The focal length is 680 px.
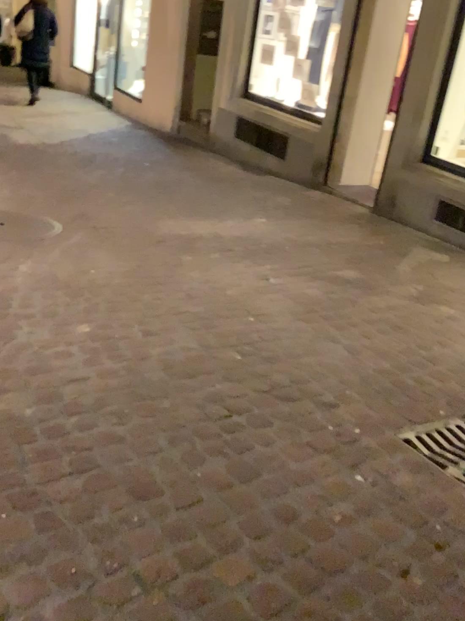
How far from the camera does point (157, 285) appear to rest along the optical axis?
3.55m

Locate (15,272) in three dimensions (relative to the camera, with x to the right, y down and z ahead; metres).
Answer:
(-1.11, -0.19, 3.45)

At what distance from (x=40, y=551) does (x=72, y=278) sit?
6.36ft

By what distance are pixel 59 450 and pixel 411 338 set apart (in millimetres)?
1851

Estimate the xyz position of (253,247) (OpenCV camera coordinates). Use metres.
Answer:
(0.13, -0.42, 4.41)

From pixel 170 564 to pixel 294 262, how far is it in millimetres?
2675

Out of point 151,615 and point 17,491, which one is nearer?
point 151,615

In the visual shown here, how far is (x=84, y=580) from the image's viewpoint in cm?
166

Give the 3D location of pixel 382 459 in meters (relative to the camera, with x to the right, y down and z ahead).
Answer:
(0.51, 0.51, 2.32)

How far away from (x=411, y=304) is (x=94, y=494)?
91.2 inches

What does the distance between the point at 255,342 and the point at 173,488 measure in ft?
3.69

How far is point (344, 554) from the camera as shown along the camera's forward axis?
185cm

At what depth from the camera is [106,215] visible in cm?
466

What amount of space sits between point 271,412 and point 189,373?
1.25ft

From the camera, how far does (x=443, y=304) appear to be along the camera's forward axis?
377 centimetres

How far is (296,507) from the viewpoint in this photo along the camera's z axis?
2.02 meters

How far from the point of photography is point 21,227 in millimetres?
4161

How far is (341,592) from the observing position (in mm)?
1724

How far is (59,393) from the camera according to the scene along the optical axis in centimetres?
241
